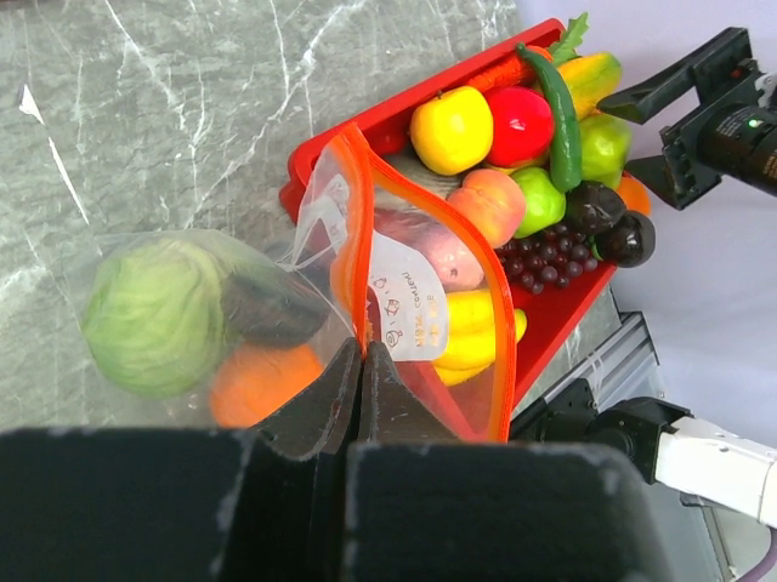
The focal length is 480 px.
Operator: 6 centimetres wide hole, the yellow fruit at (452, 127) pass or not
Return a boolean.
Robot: false
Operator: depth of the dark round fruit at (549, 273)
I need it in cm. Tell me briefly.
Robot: The dark round fruit at (549, 273) sits about 53.2 centimetres away.
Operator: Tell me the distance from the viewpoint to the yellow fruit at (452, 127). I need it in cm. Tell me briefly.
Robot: About 41.3 centimetres from the camera.
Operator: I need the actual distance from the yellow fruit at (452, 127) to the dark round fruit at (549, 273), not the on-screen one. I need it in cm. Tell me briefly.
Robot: About 21.1 centimetres, straight-line.
